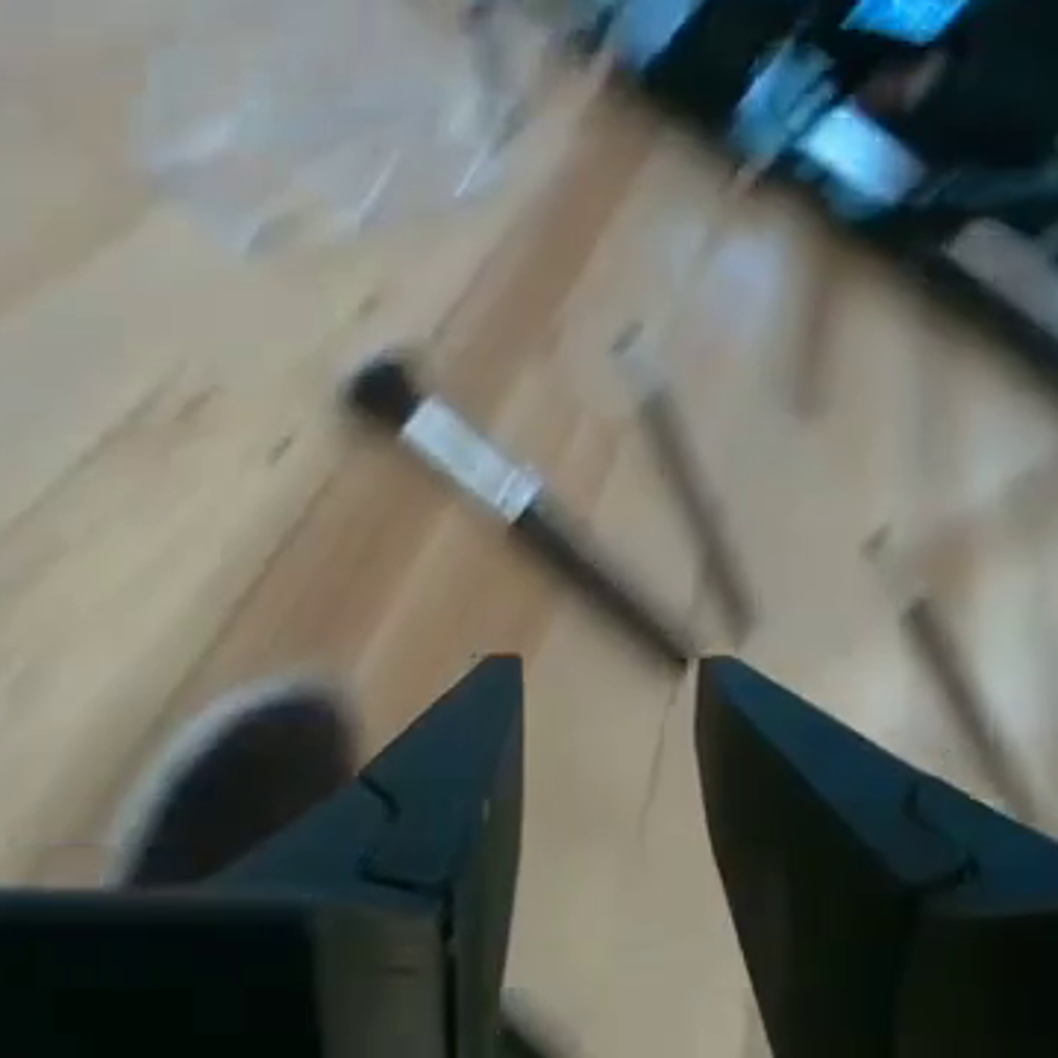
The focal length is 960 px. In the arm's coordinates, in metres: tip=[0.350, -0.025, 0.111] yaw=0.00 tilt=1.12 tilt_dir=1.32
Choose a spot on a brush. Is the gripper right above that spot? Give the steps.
Brush: at (498, 501)
Where the gripper would land: (298, 999)
Offset right in the picture ≈ 0.042 m
Offset up in the picture ≈ 0.158 m
Picture right, in the arm's axes = (cos(yaw), sin(yaw)) = (cos(0.00), sin(0.00)) = (1.000, 0.000)
Picture up, in the arm's axes = (-sin(yaw), cos(yaw)) = (0.000, 1.000)
Move = offset right × picture right + offset up × picture up = 0.042 × (1.000, 0.000) + 0.158 × (0.000, 1.000) = (0.042, 0.158) m
New position = tip + move = (0.350, -0.025) + (0.042, 0.158) = (0.392, 0.133) m
Length of the move = √(0.042² + 0.158²) = 0.163 m
Lined up (within 0.02 m)? 0.163 ≥ 0.02, so no
